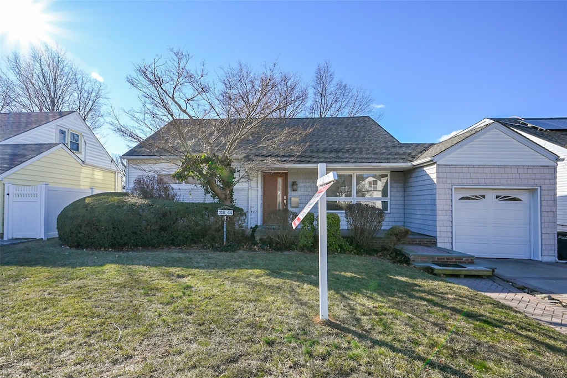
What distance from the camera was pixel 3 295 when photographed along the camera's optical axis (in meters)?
3.99

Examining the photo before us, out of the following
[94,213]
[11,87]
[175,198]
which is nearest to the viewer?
[94,213]

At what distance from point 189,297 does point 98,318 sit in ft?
3.72

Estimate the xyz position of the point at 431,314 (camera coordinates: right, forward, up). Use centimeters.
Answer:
(201, 365, -170)

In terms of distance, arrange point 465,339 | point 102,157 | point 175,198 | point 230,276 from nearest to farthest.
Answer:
point 465,339, point 230,276, point 175,198, point 102,157

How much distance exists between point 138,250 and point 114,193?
2.66m

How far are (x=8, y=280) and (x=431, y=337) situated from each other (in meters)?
6.65

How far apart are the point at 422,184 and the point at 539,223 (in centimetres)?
339

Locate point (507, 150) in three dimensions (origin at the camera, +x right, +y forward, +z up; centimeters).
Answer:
(699, 839, 120)

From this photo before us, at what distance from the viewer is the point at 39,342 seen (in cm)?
271

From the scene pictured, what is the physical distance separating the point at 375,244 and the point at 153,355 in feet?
23.2

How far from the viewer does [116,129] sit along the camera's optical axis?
28.7 feet

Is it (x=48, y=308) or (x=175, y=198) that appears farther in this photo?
(x=175, y=198)

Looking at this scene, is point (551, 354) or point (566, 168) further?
point (566, 168)

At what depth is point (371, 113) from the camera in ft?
75.1

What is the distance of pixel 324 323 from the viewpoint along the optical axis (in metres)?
3.23

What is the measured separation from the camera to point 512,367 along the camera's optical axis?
2512mm

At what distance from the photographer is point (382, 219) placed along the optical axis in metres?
7.93

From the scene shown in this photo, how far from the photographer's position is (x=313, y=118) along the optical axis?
1427cm

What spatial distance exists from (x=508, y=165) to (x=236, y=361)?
31.9 ft

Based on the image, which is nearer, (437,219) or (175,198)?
(437,219)

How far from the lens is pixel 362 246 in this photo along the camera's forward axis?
26.4 ft

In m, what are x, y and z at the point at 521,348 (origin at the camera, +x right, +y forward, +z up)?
(2.54, 2.87, -1.70)
